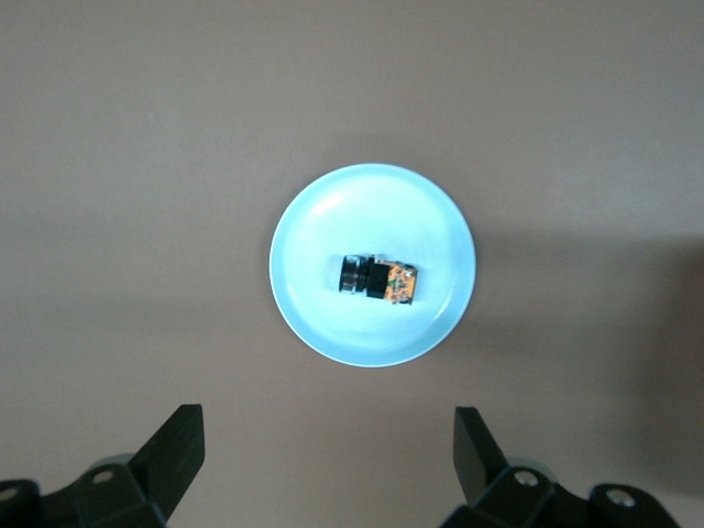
Operator: Quick one: lateral offset from the jaws to the switch? No need to be exact.
Robot: 0.03 metres right
Operator: Check the distance from my fingertips to the plate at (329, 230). No need to be exact.
Robot: 0.25 metres
Operator: What's the image-vertical offset of the switch from the gripper's line in the wrist camera? No need to be exact.
Robot: 0.03 metres up
Operator: What's the along-axis gap between the gripper tips and the switch? No need to be exact.
Robot: 0.22 metres
